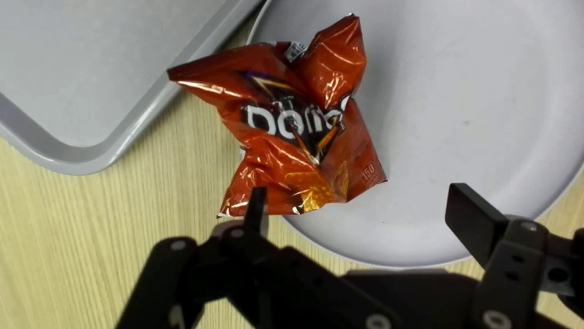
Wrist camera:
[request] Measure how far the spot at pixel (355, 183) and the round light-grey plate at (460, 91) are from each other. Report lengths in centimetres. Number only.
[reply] 10.6
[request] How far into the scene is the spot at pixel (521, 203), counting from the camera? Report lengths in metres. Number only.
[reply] 0.270
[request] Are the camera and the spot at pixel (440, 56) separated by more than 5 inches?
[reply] yes
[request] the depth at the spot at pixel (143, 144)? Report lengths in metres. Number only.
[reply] 0.281
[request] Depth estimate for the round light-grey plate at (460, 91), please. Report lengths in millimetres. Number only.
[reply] 249
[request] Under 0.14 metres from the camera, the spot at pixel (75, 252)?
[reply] no
